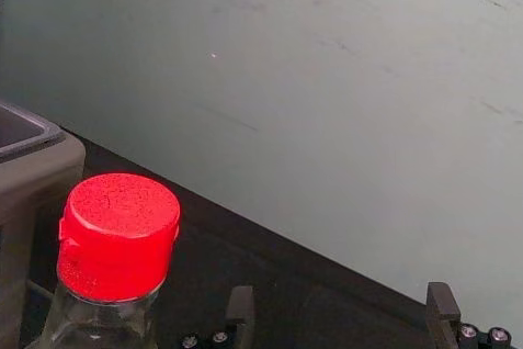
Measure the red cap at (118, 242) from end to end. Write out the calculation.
Actual size ≈ 3.3 cm
Opposite edges: (116, 300), (121, 173)
Apparent size = √((121 - 116)² + (300 - 173)²) = 127 px
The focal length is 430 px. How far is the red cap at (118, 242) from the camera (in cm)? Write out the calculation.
Distance from the camera = focal length × actual size / apparent size = 430 × 3.3 / 127 = 11.2 cm
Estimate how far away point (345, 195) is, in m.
0.698
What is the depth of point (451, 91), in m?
0.605
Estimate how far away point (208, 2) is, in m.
0.656
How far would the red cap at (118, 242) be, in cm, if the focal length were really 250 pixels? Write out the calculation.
Distance from the camera = focal length × actual size / apparent size = 250 × 3.3 / 127 = 6.5 cm
